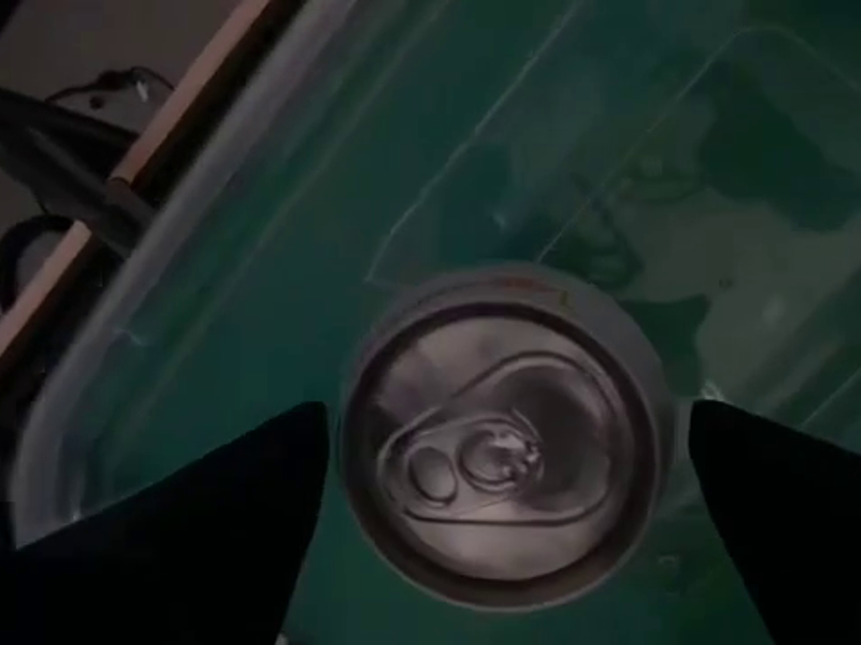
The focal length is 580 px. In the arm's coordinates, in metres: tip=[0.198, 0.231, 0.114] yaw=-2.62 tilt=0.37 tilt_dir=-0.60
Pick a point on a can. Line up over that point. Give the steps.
Can: pixel (508, 423)
Where the gripper would land: (505, 430)
Error right in the picture ≈ 0.001 m
Error up in the picture ≈ 0.003 m
Picture right, in the arm's axes = (cos(yaw), sin(yaw)) = (cos(-2.62), sin(-2.62)) = (-0.867, -0.498)
Picture up, in the arm's axes = (-sin(yaw), cos(yaw)) = (0.498, -0.867)
Move = error right · picture right + error up · picture up = 0.001 · (-0.867, -0.498) + 0.003 · (0.498, -0.867) = (0.001, -0.003) m
New position = tip + move = (0.198, 0.231) + (0.001, -0.003) = (0.199, 0.228) m
Length of the move = √(0.001² + (-0.003)²) = 0.003 m
Lined up to begin with (within 0.02 m)? 0.003 < 0.02, so yes
